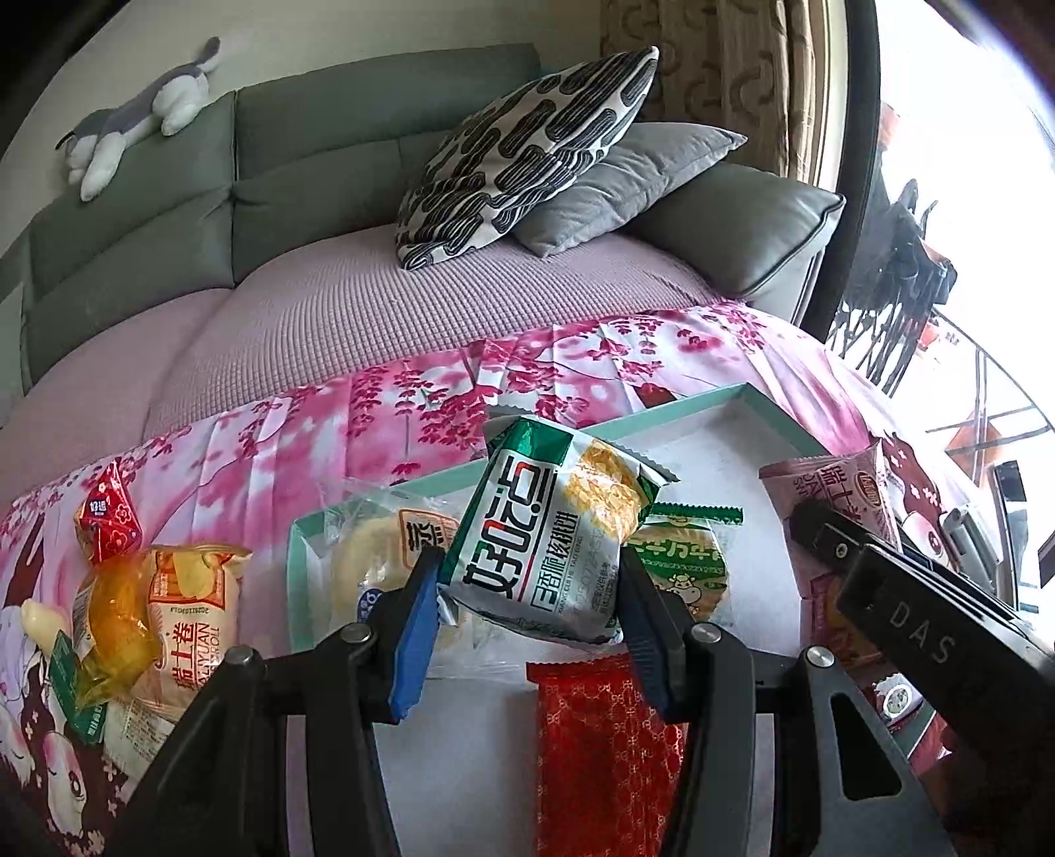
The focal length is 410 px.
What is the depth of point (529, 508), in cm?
11.6
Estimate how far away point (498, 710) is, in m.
0.135
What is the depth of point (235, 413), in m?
0.275
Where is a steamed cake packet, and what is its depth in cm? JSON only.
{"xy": [390, 561], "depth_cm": 13.0}
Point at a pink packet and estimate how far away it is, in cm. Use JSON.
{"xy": [851, 488], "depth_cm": 12.1}
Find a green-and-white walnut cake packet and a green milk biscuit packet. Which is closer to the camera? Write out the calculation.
Green-and-white walnut cake packet: at (561, 528), depth ≈ 11.5 cm
Green milk biscuit packet: at (686, 561), depth ≈ 15.9 cm
Depths: 11.5 < 15.9
Closer to the camera: green-and-white walnut cake packet
